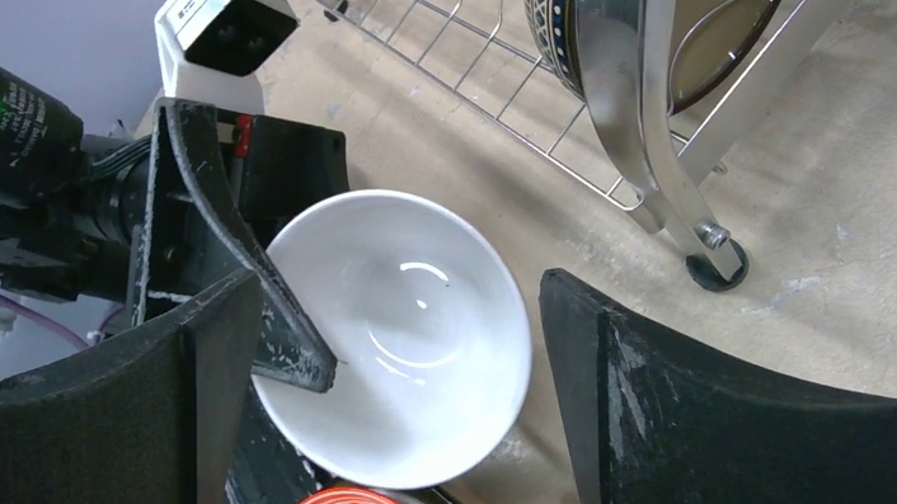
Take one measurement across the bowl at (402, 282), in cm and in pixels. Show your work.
Actual size ≈ 11.2 cm
Opposite edges: (380, 486), (411, 196)
Size in the image = sqrt((411 - 380)^2 + (486 - 196)^2) = 292 px
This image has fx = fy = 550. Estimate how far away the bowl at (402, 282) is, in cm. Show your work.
Depth = focal length * actual size / size in the image = 550 * 11.2 / 292 = 21.1 cm
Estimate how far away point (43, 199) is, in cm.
26.1
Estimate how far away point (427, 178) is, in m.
0.36
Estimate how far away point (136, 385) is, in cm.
8.1
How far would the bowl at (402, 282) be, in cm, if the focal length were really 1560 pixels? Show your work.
Depth = focal length * actual size / size in the image = 1560 * 11.2 / 292 = 59.8 cm
